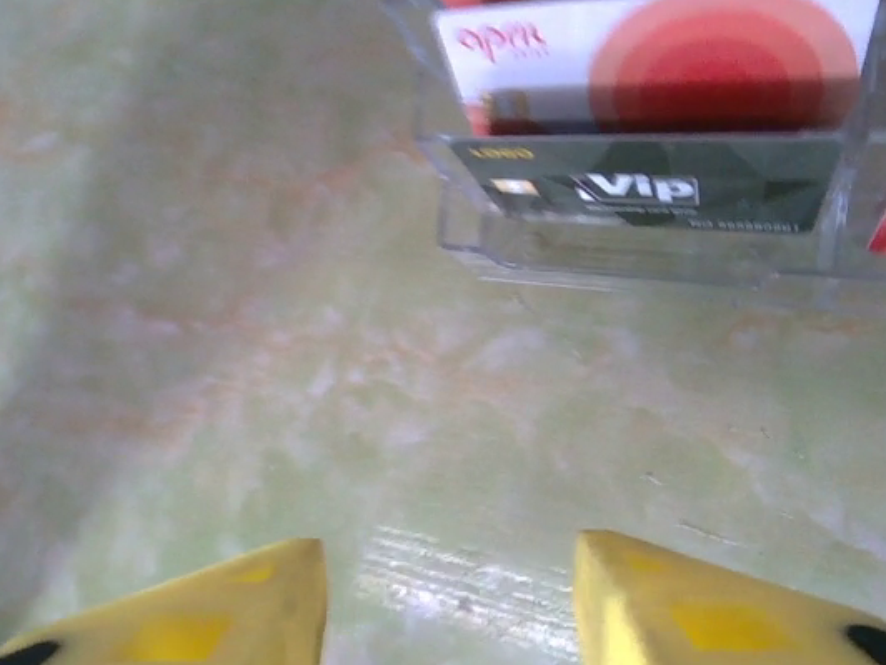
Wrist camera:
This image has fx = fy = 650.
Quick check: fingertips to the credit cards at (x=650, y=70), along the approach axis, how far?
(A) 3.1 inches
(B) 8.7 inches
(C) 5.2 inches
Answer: A
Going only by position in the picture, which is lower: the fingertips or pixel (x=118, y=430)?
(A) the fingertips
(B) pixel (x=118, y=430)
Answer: A
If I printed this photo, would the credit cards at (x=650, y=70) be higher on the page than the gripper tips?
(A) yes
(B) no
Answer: A
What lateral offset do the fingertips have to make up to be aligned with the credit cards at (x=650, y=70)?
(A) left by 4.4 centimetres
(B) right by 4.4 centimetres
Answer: B
